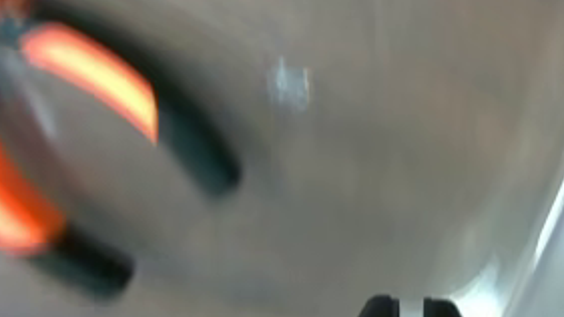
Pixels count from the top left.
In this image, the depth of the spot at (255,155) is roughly 20 centimeters.
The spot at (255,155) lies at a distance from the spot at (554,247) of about 10 centimeters.
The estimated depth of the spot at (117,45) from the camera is 19 centimeters.
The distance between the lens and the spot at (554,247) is 20 centimeters.
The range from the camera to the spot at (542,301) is 21 centimeters.
